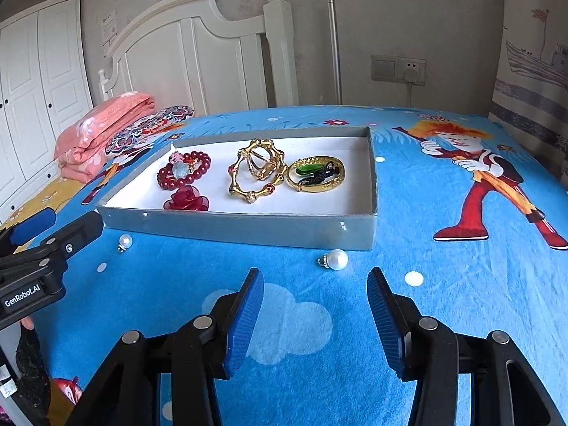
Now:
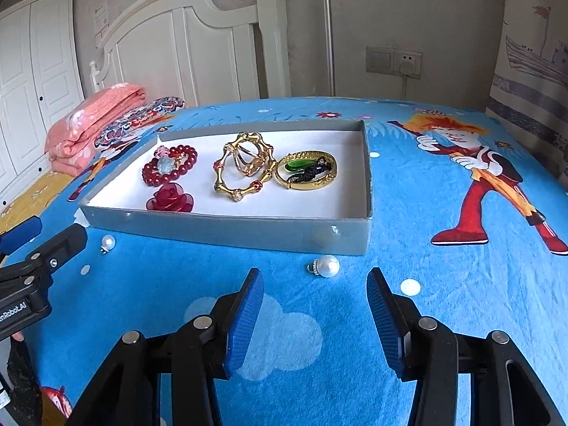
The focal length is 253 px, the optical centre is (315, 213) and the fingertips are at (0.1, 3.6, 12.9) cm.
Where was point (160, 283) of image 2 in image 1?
[180, 280]
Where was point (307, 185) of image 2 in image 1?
[316, 187]
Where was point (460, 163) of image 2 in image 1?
[462, 166]
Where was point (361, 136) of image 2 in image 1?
[367, 142]
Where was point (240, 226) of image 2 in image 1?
[255, 224]
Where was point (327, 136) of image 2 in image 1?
[335, 142]
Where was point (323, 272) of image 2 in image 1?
[332, 265]
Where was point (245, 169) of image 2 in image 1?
[258, 173]
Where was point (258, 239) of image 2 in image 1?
[272, 236]
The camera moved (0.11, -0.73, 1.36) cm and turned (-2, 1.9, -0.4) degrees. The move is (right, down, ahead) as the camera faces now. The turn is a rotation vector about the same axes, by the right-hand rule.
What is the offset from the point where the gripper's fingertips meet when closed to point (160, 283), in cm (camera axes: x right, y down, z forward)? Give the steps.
In image 1: (180, 280)
Lens distortion: too large to triangulate
Depth ≈ 15.0 cm
Right of the camera ≈ -10.9 cm
Down from the camera ≈ 5.0 cm
From the fingertips = (right, down, depth) − fingertips = (-10.9, 5.0, 15.0) − (0.1, 3.6, 12.9) = (-11.0, 1.4, 2.1) cm
Between the fingers? no
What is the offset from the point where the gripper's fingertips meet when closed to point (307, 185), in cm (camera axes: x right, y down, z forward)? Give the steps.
In image 1: (316, 187)
Lens distortion: small
Corrected for the turn = (316, 187) rotated by (2, -1.9, 0.4) degrees = (308, 178)
Parallax in y = 178 − 185 = -7 px, too small to triangulate
Depth ≈ 21.7 cm
Right of the camera = (x − centre x) × depth / focal length = (307 − 315) × 21.7 / 253 = -0.7 cm
Down from the camera = (y − centre y) × depth / focal length = (185 − 213) × 21.7 / 253 = -2.4 cm
From the fingertips = (right, down, depth) − fingertips = (-0.7, -2.4, 21.7) − (0.1, 3.6, 12.9) = (-0.8, -6.0, 8.8) cm
Between the fingers? no
